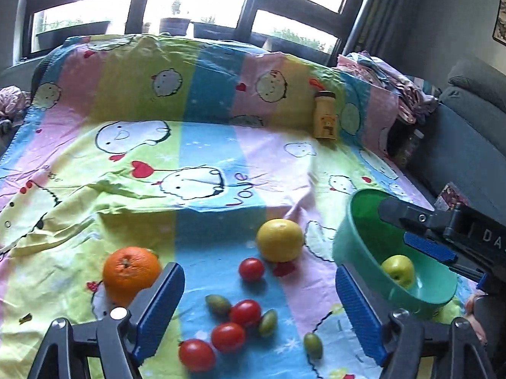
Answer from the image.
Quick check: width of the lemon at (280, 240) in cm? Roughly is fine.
About 6 centimeters
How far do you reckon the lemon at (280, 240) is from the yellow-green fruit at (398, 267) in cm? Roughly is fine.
About 16 centimeters
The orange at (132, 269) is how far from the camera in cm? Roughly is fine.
About 18 centimeters
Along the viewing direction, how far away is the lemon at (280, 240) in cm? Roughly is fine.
About 26 centimeters
